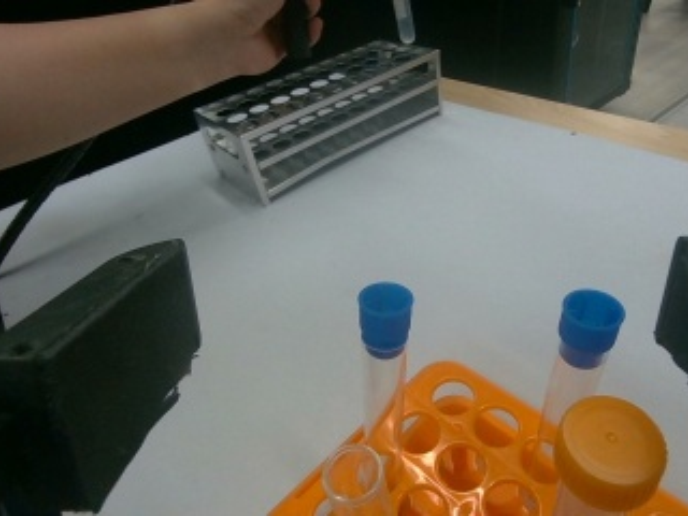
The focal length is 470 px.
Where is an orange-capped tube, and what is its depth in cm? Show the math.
Pixel: (609, 443)
Edge pixels: (555, 455), (665, 455)
Apparent size = 665 - 555 = 110 px
Real size ≈ 2.1 cm
Distance = focal length × real size / apparent size = 470 × 2.1 / 110 = 9.0 cm
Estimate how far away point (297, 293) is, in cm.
34.0
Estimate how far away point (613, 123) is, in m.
0.517
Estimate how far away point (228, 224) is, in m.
0.423
